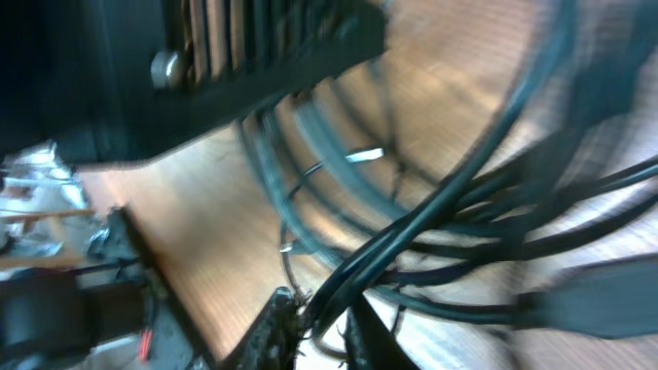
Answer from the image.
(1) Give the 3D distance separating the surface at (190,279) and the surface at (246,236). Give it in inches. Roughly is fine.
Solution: Around 4in, point to point.
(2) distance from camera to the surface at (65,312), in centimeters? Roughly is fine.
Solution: About 29cm from the camera.
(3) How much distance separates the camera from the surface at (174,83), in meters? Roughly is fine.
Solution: About 0.07m.
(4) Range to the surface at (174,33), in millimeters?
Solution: That's 71mm.
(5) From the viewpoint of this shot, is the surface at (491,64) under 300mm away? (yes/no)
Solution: Yes
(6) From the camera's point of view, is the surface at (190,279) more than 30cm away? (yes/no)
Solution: Yes
